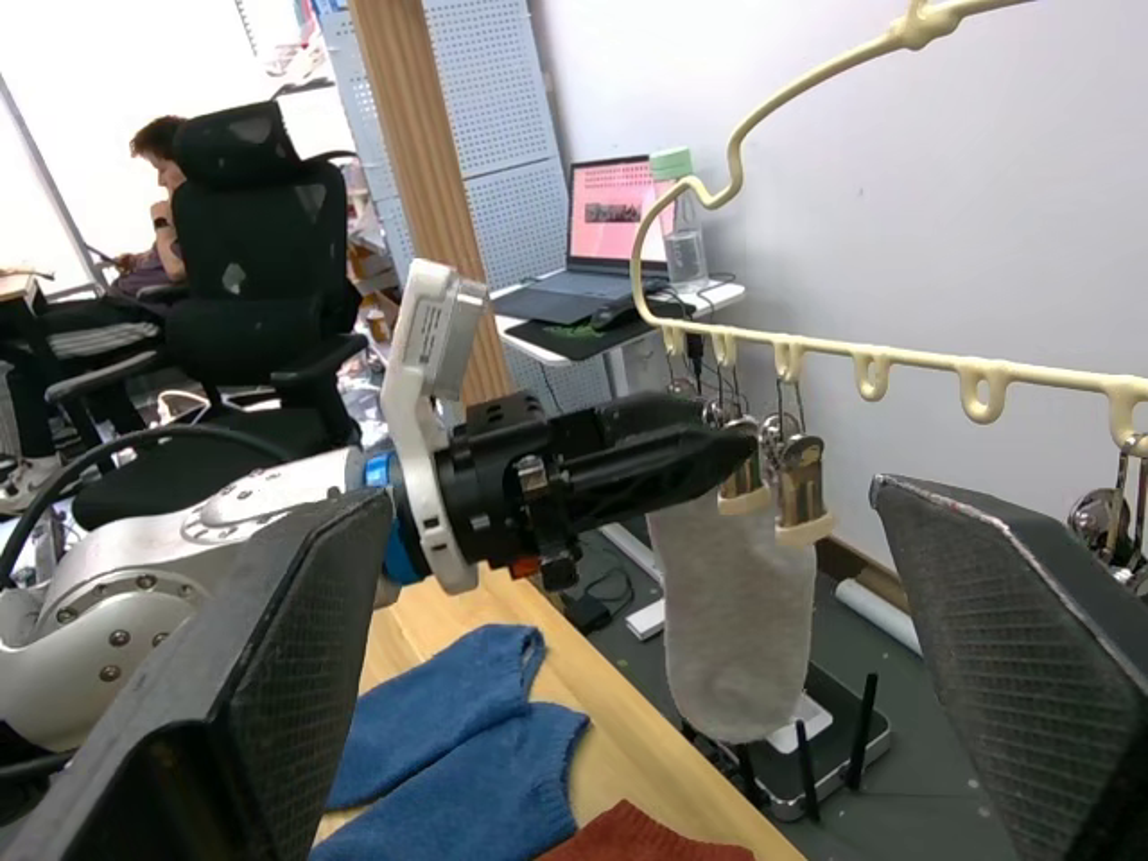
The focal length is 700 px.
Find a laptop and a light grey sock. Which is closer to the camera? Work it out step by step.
Laptop: pixel (612, 192), depth: about 144.7 cm
Light grey sock: pixel (739, 591), depth: about 35.7 cm
Comparison: 35.7 < 144.7
Closer to the camera: light grey sock
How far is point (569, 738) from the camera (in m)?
0.410
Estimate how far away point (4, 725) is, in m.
0.226
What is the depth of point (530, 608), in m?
0.537
